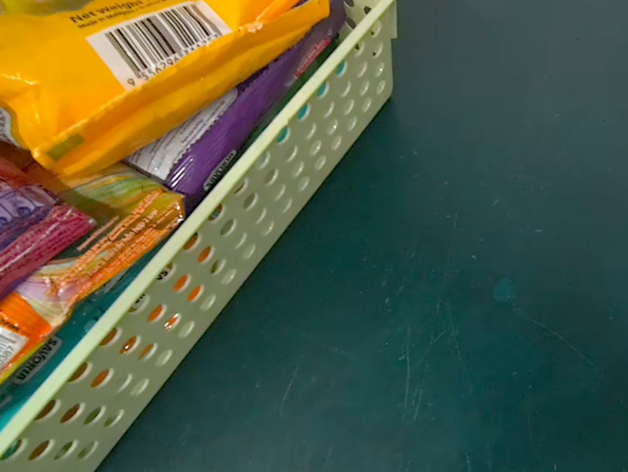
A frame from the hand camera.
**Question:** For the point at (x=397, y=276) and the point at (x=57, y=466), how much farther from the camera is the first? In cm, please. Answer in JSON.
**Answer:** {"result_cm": 4.3}

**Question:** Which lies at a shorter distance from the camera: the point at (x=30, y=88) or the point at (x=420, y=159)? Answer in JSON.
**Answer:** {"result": "point at (x=30, y=88)"}

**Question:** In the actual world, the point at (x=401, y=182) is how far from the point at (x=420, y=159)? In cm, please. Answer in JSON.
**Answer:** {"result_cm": 2.0}

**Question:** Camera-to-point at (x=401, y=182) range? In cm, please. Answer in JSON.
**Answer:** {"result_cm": 32.7}

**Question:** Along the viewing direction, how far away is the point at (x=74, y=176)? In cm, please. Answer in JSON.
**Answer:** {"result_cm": 24.8}

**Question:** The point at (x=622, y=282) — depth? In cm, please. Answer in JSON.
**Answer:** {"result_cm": 27.6}

